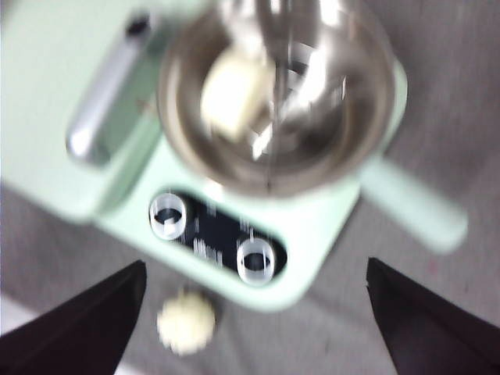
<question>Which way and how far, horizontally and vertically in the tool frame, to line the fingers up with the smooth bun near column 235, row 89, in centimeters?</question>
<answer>It's 1.5 cm to the left and 4.7 cm up in the gripper's frame.</answer>
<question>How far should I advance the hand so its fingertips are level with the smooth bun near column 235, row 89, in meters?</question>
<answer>Roughly 0.145 m ahead of the tips.</answer>
